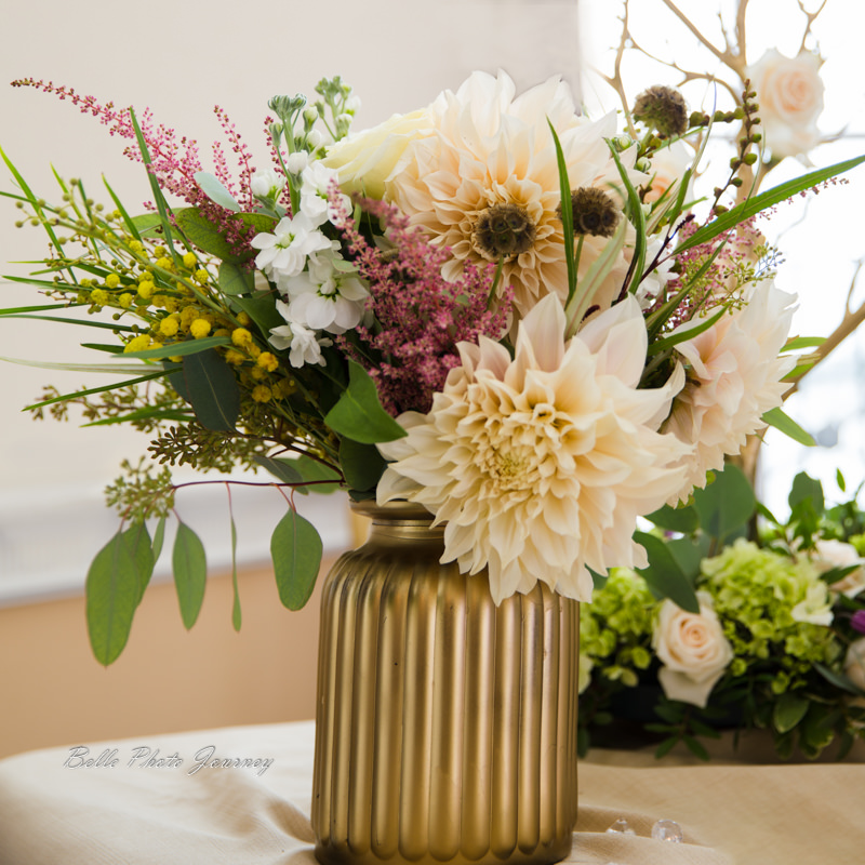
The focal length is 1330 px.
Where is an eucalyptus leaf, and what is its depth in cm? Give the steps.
Position in the image: (116, 591)
Edges: (100, 662), (133, 526)
Span in pixels = sqrt((133 - 100)^2 + (662 - 526)^2) = 140 px
Real span: about 9.5 cm
Distance = focal length * real span / span in pixels = 1330 * 9.5 / 140 = 90.2 cm
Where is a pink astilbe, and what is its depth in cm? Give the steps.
Position in the image: (170, 156)
Edges: (25, 78), (254, 231)
Span in pixels = sqrt((254 - 25)^2 + (231 - 78)^2) = 275 px
Real span: about 17.1 cm
Distance = focal length * real span / span in pixels = 1330 * 17.1 / 275 = 82.7 cm
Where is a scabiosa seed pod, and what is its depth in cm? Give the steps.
Position in the image: (594, 212)
Edges: (575, 189), (612, 235)
Span in pixels = sqrt((612 - 575)^2 + (235 - 189)^2) = 59 px
Real span: about 3.3 cm
Distance = focal length * real span / span in pixels = 1330 * 3.3 / 59 = 74.4 cm
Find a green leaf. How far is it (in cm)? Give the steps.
Position in the image: (564, 213)
Edges: (547, 118), (569, 302)
Span in pixels = sqrt((569 - 547)^2 + (302 - 118)^2) = 185 px
Real span: about 10.6 cm
Distance = focal length * real span / span in pixels = 1330 * 10.6 / 185 = 76.2 cm
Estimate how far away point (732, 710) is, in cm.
125.0
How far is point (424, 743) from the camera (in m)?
0.851
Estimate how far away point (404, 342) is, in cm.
79.7
